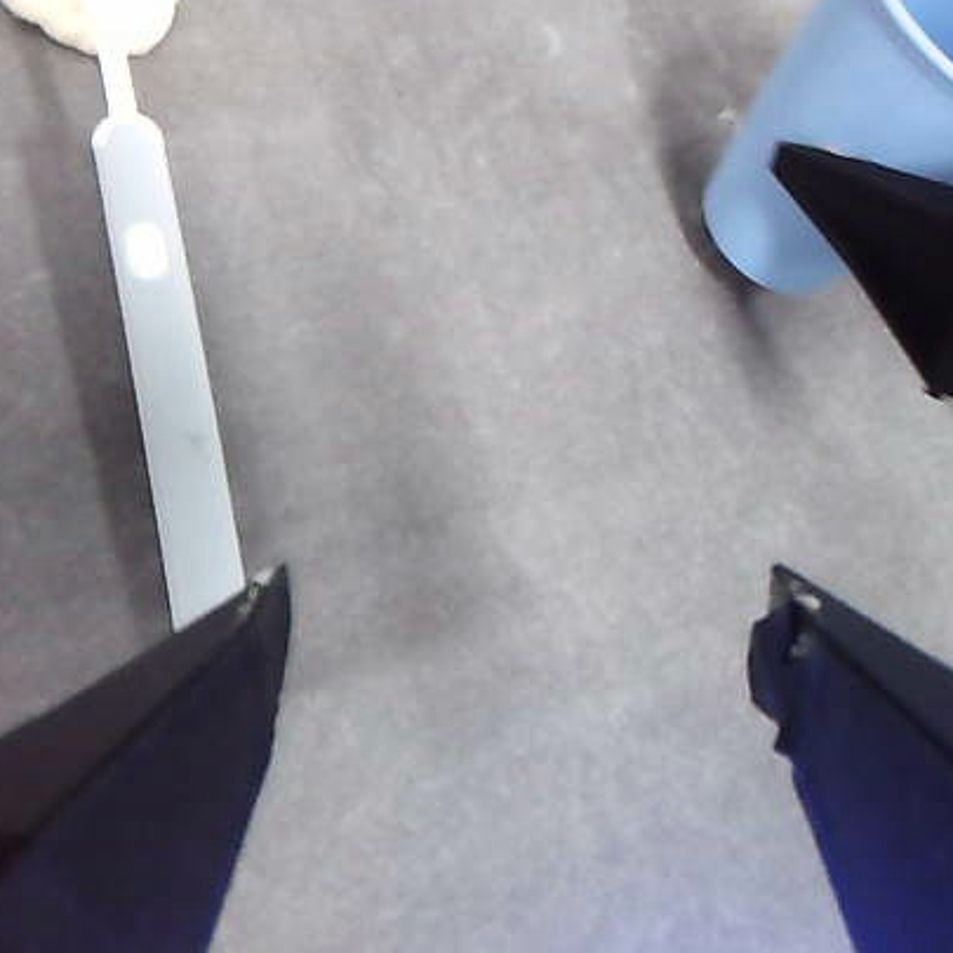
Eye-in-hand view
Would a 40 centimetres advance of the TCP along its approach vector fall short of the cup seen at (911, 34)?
Nope.
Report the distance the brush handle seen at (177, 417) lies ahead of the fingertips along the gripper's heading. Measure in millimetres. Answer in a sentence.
The brush handle seen at (177, 417) lies ahead of the gripper tips, along the gripper axis, by 153 millimetres.
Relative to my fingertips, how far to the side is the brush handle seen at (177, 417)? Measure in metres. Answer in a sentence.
With respect to the gripper tips, the lateral displacement of the brush handle seen at (177, 417) is 0.092 metres left.
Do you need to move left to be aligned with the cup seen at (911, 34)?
Nope.
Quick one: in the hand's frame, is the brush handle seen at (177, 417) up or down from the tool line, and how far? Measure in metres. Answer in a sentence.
The up/down move of the end effector in its own frame that lines it up with the brush handle seen at (177, 417) is 0.033 metres down.
